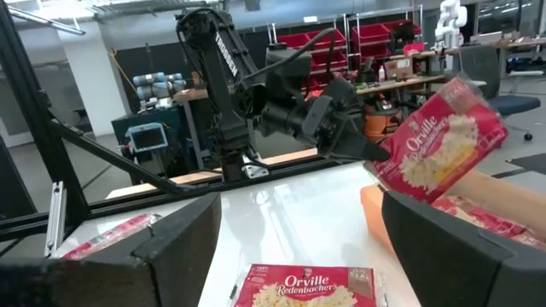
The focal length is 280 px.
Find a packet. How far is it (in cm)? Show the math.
Position in the image: (450, 133)
Endpoints: (410, 116), (462, 175)
Apparent size = √((462 - 410)² + (175 - 116)²) = 79 px
Real size ≈ 9.4 cm
Depth = focal length × real size / apparent size = 280 × 9.4 / 79 = 33.3 cm
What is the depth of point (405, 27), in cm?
388.9
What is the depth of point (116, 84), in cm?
454.5
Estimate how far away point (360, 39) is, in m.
4.007
